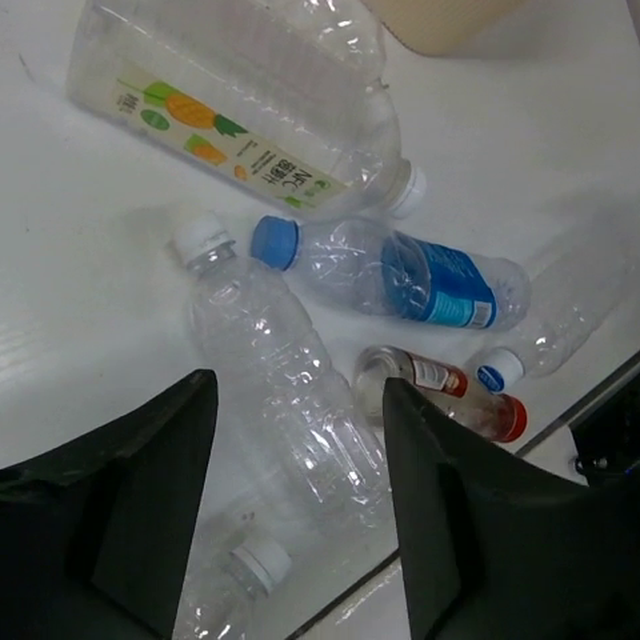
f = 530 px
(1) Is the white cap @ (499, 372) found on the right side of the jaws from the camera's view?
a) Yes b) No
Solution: a)
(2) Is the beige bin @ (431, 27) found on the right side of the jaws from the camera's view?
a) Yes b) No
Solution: a)
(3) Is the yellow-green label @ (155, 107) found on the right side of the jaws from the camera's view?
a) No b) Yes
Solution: a)
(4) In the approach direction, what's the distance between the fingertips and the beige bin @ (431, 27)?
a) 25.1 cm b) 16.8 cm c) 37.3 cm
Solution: c)
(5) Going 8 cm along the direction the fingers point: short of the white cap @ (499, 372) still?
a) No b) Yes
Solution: b)
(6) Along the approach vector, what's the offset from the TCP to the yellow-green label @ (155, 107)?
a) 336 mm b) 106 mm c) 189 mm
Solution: c)
